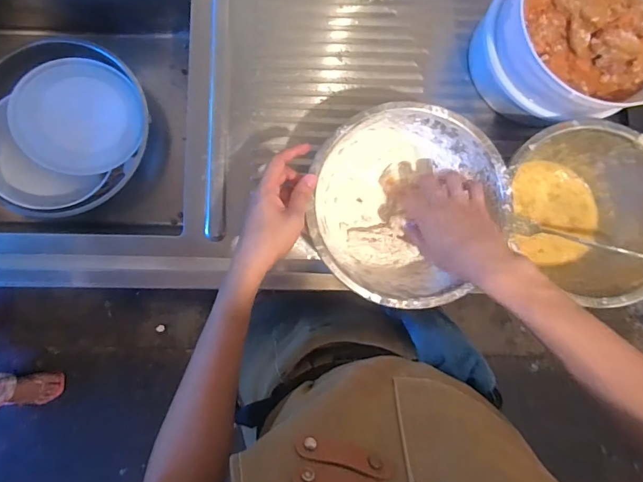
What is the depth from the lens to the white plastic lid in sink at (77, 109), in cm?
70.2
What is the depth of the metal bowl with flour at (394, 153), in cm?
51.6
